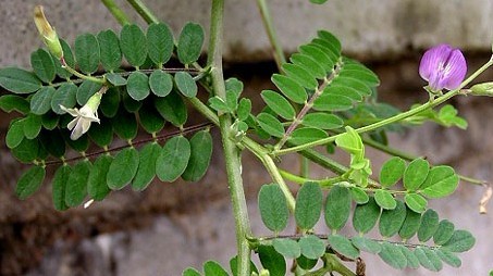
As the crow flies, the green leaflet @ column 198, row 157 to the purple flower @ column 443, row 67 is 2.4 inches.
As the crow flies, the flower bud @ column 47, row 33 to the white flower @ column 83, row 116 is 0.8 inches.
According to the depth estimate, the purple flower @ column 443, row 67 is 10.4 inches from the camera.
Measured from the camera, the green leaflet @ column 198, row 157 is 11.2 inches away.
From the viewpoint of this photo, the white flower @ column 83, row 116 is 10.3 inches away.
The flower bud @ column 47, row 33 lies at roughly 10.2 inches from the camera.
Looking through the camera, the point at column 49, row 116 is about 11.1 inches away.
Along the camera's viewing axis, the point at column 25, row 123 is 11.1 inches out.
